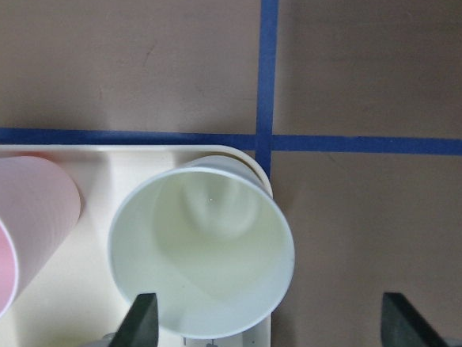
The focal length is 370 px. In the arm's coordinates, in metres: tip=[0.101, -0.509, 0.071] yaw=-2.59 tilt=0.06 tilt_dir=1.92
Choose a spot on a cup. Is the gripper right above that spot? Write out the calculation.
Cup: at (201, 238)
Spot straight below the gripper: (273, 300)
Error right in the image ≈ -0.041 m
Error up in the image ≈ 0.000 m
Image right, in the arm's axes = (cos(yaw), sin(yaw)) = (cos(-2.59), sin(-2.59)) = (-0.852, -0.524)
Image up, in the arm's axes = (-sin(yaw), cos(yaw)) = (0.524, -0.852)
Move = error right × image right + error up × image up = -0.041 × (-0.852, -0.524) + 0.000 × (0.524, -0.852) = (0.035, 0.021) m
Target = tip + move = (0.101, -0.509) + (0.035, 0.021) = (0.136, -0.488) m
Length of the move = √(0.035² + 0.021²) = 0.041 m
Lined up (within 0.02 m)? 0.041 ≥ 0.02, so no
